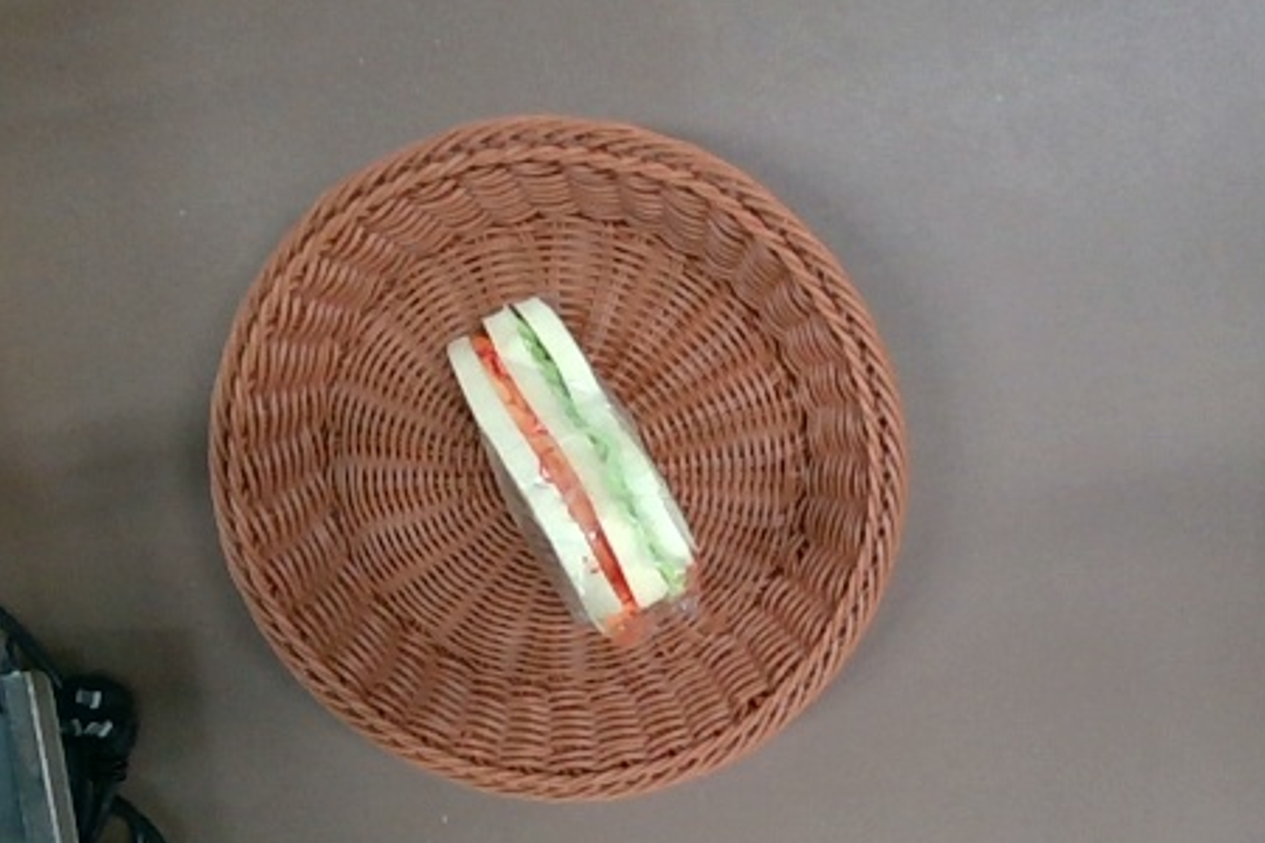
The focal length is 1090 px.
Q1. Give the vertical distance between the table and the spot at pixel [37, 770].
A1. 7.5 cm

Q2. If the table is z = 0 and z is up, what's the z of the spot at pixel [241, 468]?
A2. 5.4 cm

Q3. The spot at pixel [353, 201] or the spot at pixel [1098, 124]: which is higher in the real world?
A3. the spot at pixel [353, 201]

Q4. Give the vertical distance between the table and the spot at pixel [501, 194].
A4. 3.3 cm

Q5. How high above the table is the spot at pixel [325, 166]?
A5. 0.0 cm

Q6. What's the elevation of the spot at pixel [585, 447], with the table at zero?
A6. 8.7 cm

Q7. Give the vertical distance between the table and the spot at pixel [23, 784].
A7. 7.4 cm

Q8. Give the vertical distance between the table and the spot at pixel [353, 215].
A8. 5.7 cm

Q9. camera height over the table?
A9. 50.3 cm

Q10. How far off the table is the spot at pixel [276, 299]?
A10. 5.9 cm

